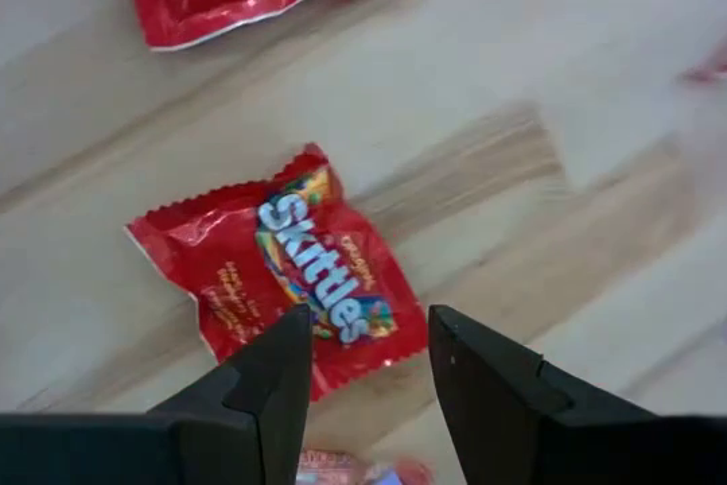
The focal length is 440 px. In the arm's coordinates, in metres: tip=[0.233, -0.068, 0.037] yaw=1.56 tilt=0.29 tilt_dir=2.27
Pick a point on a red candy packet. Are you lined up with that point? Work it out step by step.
Red candy packet: at (264, 247)
Spot straight below the gripper: (343, 291)
Error right in the picture ≈ -0.024 m
Error up in the picture ≈ 0.015 m
Picture right, in the arm's axes = (cos(yaw), sin(yaw)) = (cos(1.56), sin(1.56)) = (0.011, 1.000)
Picture up, in the arm's axes = (-sin(yaw), cos(yaw)) = (-1.000, 0.011)
Move = error right * picture right + error up * picture up = -0.024 * (0.011, 1.000) + 0.015 * (-1.000, 0.011) = (-0.015, -0.024) m
New position = tip + move = (0.233, -0.068) + (-0.015, -0.024) = (0.218, -0.092) m
Distance to move = sqrt((-0.015)^2 + (-0.024)^2) = 0.028 m
Lined up (within 0.02 m)? 0.028 >= 0.02, so no
